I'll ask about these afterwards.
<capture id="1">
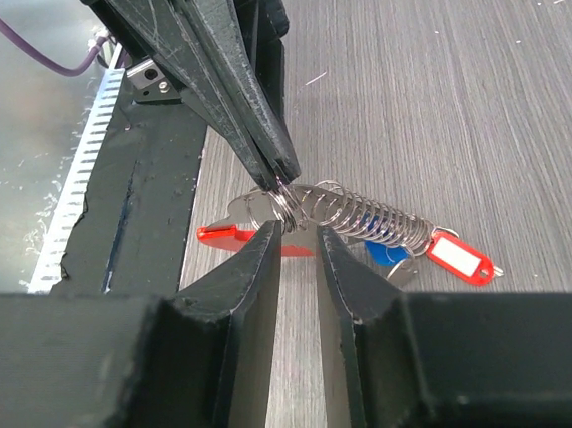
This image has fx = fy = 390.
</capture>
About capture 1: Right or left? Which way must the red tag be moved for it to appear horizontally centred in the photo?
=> left
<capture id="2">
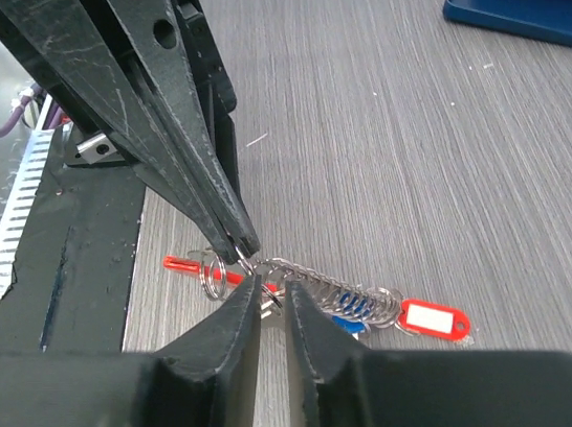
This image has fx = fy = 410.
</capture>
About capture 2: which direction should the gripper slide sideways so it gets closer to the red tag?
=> right
